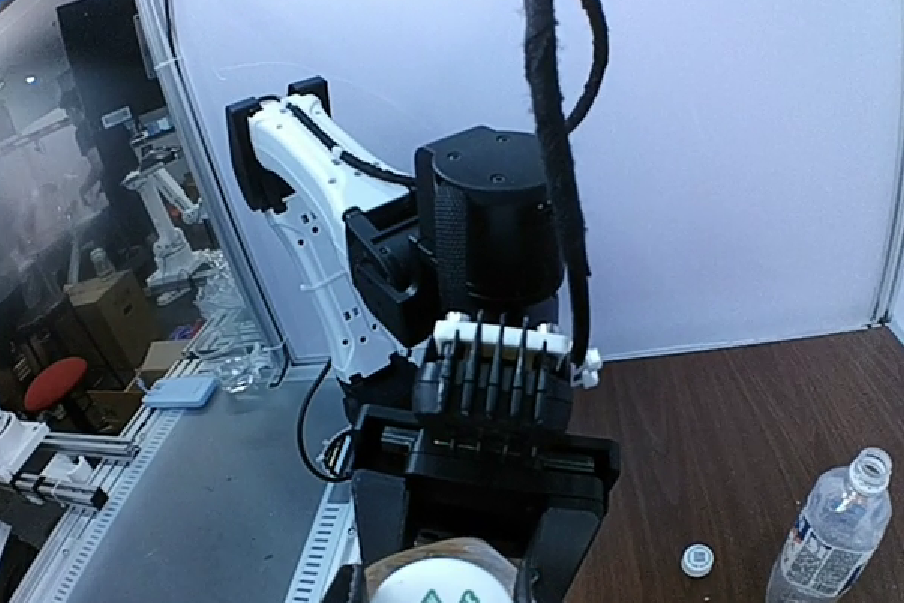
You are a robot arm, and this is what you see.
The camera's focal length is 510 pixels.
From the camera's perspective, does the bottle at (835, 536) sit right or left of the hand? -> Right
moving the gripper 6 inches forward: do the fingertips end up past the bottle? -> Yep
